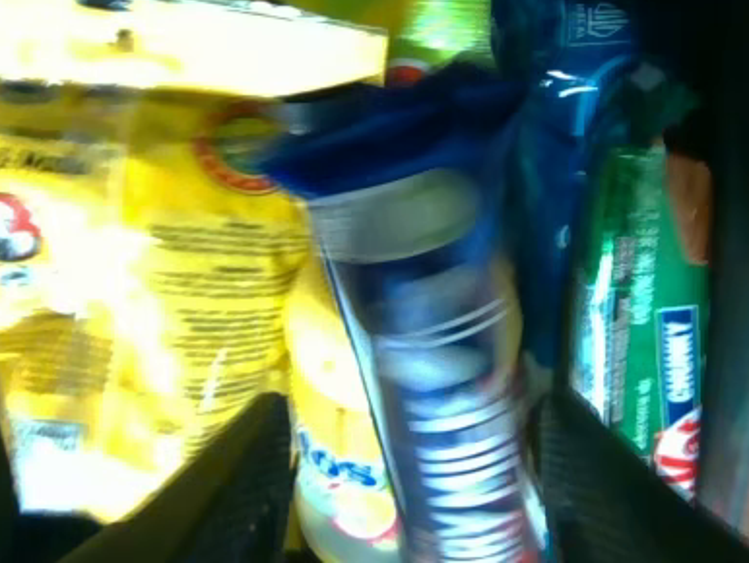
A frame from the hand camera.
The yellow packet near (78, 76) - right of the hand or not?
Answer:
no
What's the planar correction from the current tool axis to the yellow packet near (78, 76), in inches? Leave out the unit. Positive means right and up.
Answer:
-3.1, 1.5
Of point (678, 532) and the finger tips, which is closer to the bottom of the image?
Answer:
point (678, 532)
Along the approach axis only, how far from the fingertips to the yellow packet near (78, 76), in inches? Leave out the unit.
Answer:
3.1
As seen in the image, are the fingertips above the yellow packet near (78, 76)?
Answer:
no
